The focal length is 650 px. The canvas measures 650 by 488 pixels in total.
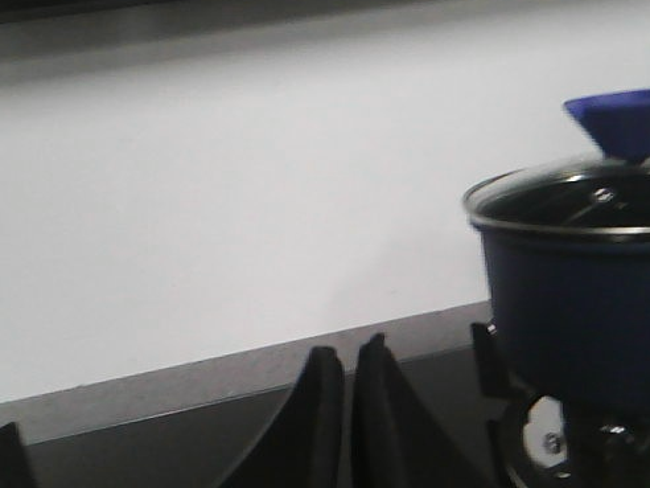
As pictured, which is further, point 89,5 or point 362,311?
point 362,311

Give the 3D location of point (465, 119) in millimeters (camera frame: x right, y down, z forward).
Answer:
(123, -109, 561)

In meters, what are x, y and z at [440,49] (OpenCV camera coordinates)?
(0.099, -0.166, 0.546)

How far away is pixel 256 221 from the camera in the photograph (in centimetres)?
56.0

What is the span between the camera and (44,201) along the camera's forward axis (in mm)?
534

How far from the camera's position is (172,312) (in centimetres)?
56.9

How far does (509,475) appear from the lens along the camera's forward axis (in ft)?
1.152

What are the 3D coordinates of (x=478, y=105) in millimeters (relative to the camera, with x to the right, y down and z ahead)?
(135, -121, 560)

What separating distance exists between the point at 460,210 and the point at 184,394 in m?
0.280

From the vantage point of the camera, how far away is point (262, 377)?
0.531m

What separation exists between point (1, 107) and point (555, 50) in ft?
1.503

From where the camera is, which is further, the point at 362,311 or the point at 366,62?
the point at 362,311

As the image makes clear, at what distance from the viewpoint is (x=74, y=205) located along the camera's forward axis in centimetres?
53.7

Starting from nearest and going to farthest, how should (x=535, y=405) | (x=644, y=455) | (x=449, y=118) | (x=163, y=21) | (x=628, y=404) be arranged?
(x=628, y=404) < (x=644, y=455) < (x=535, y=405) < (x=163, y=21) < (x=449, y=118)

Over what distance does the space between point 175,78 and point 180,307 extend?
7.58 inches

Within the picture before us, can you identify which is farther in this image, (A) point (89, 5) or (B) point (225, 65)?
(B) point (225, 65)

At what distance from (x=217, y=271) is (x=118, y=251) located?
3.24 inches

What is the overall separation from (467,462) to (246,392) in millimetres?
448

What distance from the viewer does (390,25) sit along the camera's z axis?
21.16 inches

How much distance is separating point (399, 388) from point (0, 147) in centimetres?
50.8

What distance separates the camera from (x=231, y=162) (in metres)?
0.545

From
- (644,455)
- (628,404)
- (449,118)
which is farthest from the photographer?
(449,118)

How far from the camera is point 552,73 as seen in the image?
56.1 cm
